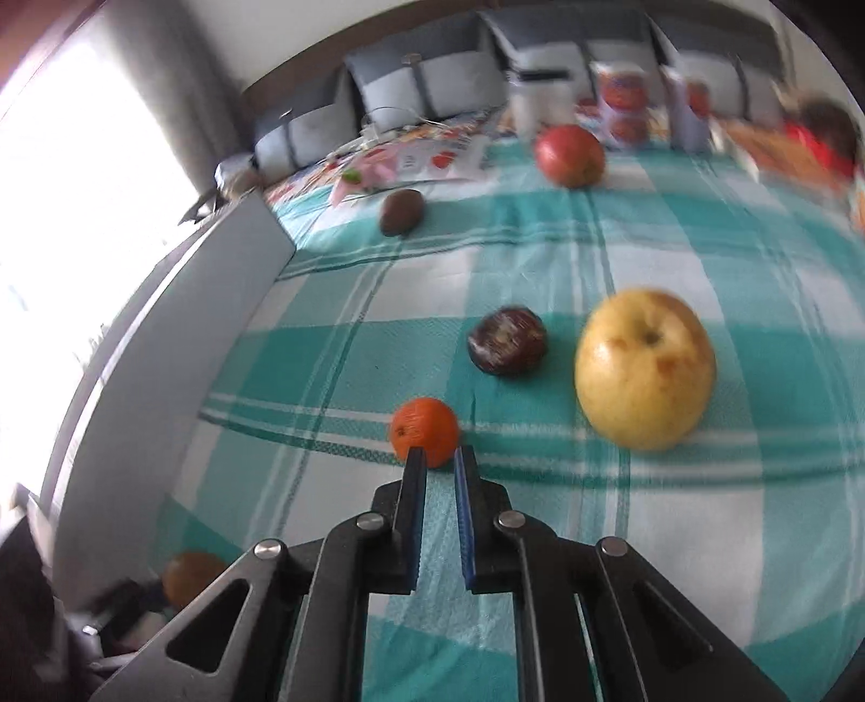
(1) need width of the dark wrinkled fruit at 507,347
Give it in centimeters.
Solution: 4.0cm.
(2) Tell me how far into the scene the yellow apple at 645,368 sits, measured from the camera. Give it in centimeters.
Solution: 10.2cm.
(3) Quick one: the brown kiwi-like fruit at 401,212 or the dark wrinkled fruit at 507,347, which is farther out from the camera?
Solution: The brown kiwi-like fruit.
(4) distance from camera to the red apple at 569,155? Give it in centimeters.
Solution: 23.3cm.
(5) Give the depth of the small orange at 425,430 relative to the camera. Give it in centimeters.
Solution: 14.2cm.
